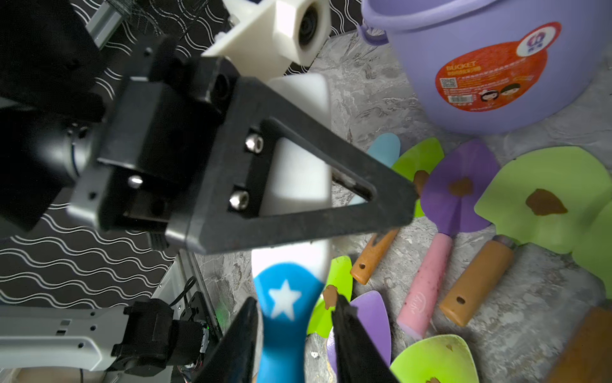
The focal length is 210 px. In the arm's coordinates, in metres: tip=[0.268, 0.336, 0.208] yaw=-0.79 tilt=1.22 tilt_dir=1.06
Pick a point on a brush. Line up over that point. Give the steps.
Brush: pixel (298, 185)
Where the gripper would land: (307, 311)
Gap right in the picture ≈ 0.019 m, ignoring height (the point only appears left of the landing spot because of the viewpoint)
Gap up in the picture ≈ 0.038 m
Picture right, in the arm's axes = (cos(yaw), sin(yaw)) = (cos(-0.79), sin(-0.79)) = (0.704, -0.710)
Picture up, in the arm's axes = (-sin(yaw), cos(yaw)) = (0.710, 0.704)
Move = gap right × picture right + gap up × picture up = 0.019 × (0.704, -0.710) + 0.038 × (0.710, 0.704) = (0.040, 0.013) m
Goal = tip + move = (0.268, 0.336) + (0.040, 0.013) = (0.308, 0.349) m
Length of the move = √(0.040² + 0.013²) = 0.042 m
Already lined up (within 0.02 m)? 0.042 ≥ 0.02, so no
